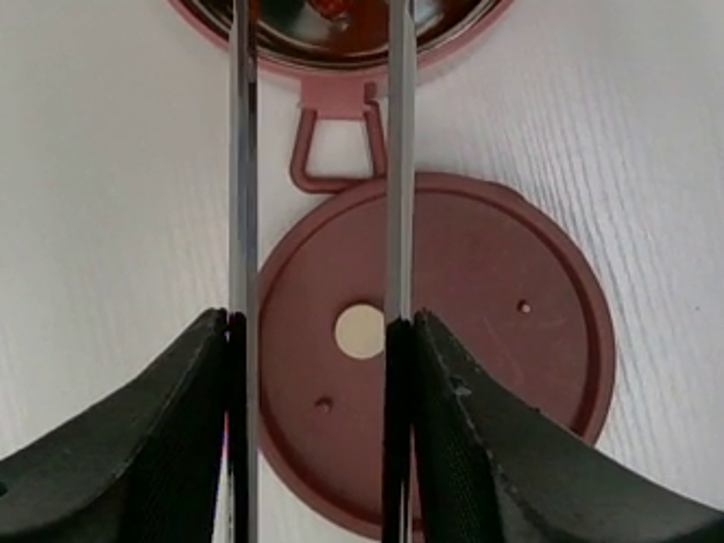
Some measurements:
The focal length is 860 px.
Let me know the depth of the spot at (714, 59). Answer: 330 mm
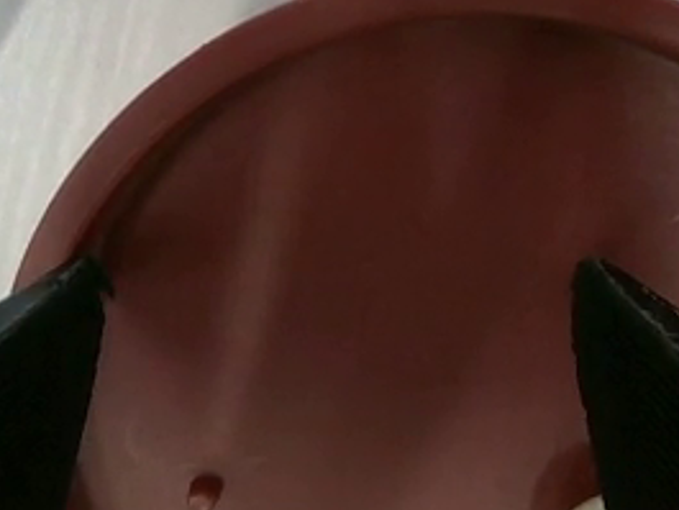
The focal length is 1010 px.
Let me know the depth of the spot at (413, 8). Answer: 134 mm
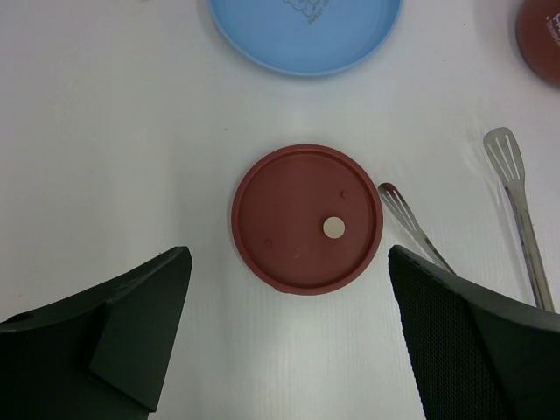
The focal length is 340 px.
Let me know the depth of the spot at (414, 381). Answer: 321 mm
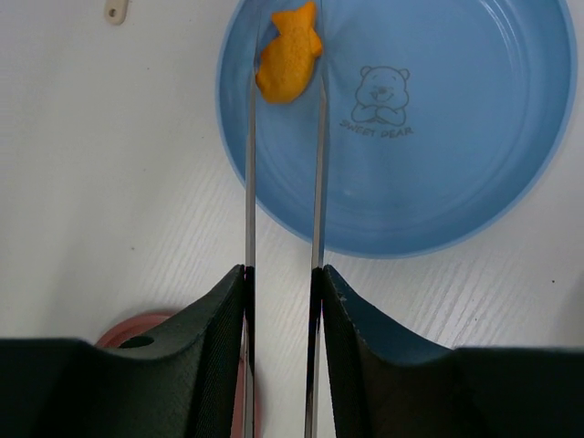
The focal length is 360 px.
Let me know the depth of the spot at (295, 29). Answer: 218 mm
